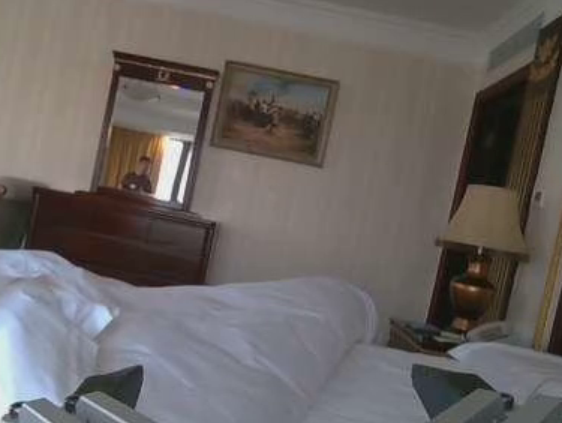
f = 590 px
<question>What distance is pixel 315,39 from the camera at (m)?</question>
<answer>4.15</answer>
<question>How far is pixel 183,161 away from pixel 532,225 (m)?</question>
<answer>2.24</answer>
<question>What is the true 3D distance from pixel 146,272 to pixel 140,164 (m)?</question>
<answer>0.84</answer>
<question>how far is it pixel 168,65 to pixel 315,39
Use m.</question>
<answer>1.02</answer>
